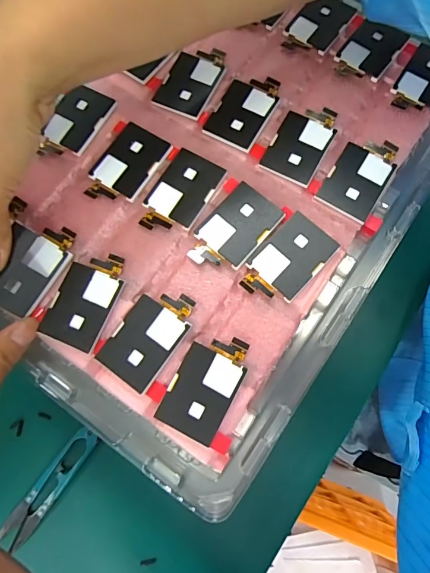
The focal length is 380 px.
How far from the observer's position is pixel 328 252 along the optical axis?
22.5cm

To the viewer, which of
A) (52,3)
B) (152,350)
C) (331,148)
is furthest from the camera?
(331,148)

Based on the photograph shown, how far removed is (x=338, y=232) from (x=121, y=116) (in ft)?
0.550

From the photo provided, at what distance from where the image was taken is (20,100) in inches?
6.55

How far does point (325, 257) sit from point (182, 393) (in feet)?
0.374

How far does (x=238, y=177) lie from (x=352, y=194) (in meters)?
0.075

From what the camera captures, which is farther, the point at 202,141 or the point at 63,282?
the point at 202,141

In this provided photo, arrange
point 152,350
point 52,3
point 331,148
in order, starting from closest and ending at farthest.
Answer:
1. point 52,3
2. point 152,350
3. point 331,148

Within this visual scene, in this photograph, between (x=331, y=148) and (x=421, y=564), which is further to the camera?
(x=331, y=148)

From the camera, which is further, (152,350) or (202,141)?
(202,141)

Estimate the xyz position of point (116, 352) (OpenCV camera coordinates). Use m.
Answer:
(-0.055, 0.037, 0.222)

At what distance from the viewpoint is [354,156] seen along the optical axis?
0.787 ft

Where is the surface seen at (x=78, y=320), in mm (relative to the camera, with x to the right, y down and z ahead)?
(-79, 20, 228)

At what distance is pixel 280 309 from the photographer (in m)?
0.226

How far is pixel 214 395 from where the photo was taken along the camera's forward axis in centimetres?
21.2

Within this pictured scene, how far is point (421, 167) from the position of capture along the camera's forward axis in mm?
260

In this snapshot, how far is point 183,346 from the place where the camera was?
227 mm

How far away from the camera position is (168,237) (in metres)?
0.241

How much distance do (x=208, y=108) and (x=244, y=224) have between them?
93 mm

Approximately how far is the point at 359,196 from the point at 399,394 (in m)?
0.223

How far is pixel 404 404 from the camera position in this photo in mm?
354

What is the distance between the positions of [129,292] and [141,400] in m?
0.063

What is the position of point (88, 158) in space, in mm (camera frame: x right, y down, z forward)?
(-85, -87, 260)
